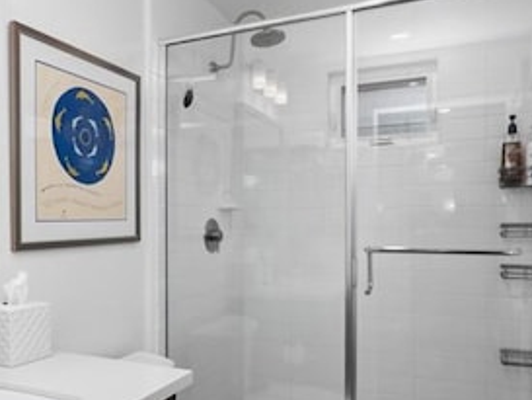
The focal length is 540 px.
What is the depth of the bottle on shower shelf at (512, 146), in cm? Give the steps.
Edges: (512, 114), (512, 187)
Physical size ≈ 29.8 cm
Apparent size = 187 - 114 = 73 px
Depth = focal length · physical size / apparent size = 540 · 29.8 / 73 = 220.4 cm
